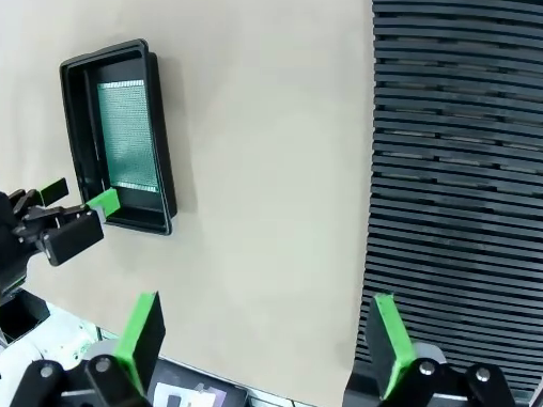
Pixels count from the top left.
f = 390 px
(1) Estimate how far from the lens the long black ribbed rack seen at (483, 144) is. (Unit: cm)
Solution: 22.4 centimeters.
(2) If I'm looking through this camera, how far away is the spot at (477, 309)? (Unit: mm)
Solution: 262 millimeters.
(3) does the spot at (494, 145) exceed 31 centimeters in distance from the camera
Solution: No.
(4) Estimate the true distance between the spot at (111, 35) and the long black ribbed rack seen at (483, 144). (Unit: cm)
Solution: 36.4 centimeters.
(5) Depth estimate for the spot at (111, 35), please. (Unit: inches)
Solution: 14.0 inches.
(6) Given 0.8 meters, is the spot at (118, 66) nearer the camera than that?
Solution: Yes.
